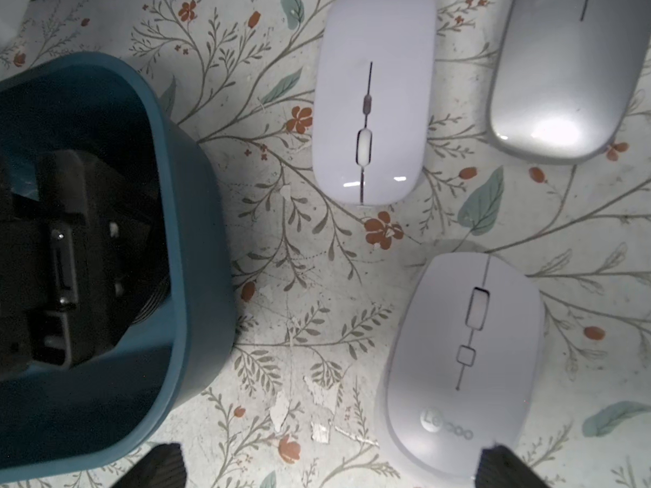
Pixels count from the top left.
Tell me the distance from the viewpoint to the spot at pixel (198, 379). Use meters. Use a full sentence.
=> The spot at pixel (198, 379) has a depth from the camera of 0.168 m.
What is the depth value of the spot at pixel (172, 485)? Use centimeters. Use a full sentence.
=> Relative to the camera, the spot at pixel (172, 485) sits at a depth of 8.9 cm.
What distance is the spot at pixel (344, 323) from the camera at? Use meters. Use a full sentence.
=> Along the camera's viewing axis, the spot at pixel (344, 323) is 0.190 m out.
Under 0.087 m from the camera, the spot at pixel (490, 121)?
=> no
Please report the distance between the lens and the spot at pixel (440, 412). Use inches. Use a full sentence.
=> The spot at pixel (440, 412) lies at roughly 5.6 in from the camera.
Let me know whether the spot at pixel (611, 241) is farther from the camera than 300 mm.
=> no
